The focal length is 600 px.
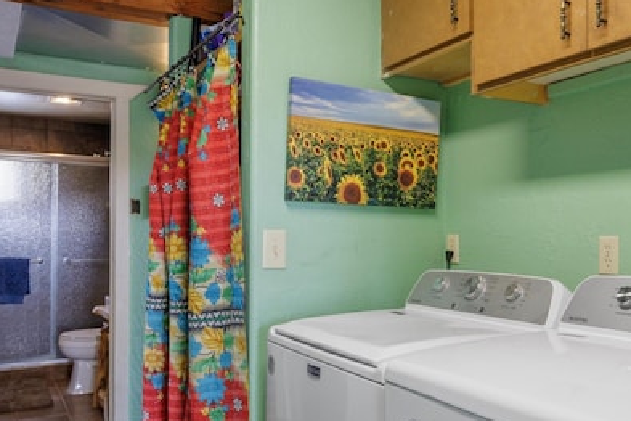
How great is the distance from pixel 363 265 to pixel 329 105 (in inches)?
20.6

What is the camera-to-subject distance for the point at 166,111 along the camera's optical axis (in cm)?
234

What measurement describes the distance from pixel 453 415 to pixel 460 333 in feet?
1.52

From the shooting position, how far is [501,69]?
1.48 metres

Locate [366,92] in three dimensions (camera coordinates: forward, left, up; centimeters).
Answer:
(192, -17, 38)

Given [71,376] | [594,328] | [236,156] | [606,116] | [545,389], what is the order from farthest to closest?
[71,376], [236,156], [606,116], [594,328], [545,389]

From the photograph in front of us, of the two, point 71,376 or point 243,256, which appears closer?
point 243,256

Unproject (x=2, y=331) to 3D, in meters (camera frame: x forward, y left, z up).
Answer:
(5.22, 2.64, -1.03)

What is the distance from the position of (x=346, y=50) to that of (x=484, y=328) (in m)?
0.99

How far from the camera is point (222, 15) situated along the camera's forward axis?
2704 millimetres

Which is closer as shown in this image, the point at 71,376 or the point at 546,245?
the point at 546,245

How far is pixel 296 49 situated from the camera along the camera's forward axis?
1855mm

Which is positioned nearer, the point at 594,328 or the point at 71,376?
the point at 594,328

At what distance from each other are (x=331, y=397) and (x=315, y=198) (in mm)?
682

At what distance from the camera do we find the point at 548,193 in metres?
1.69

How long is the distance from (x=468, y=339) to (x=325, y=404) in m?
0.36

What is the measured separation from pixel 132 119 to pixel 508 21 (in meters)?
2.61

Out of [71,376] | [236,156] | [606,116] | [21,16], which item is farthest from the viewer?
[71,376]

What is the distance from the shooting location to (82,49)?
344cm

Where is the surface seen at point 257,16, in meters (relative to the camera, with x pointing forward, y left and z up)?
(1.81, 0.17, 0.57)

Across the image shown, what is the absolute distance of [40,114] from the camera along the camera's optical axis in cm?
536

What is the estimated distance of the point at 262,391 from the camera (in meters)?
1.79

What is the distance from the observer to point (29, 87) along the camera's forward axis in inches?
134
